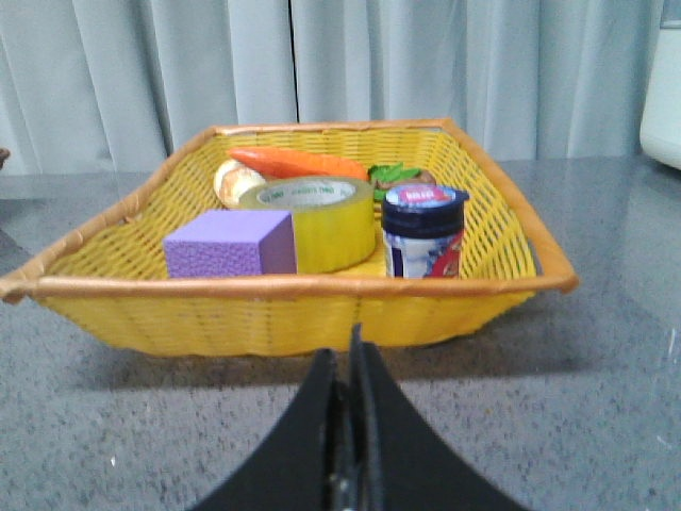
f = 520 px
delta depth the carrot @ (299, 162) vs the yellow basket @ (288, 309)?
9.9 inches
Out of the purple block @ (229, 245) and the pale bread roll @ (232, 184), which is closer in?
the purple block
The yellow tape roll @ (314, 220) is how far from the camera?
15.0 inches
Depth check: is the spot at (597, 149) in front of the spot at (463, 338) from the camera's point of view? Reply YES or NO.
NO
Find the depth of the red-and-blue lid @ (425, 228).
11.1 inches
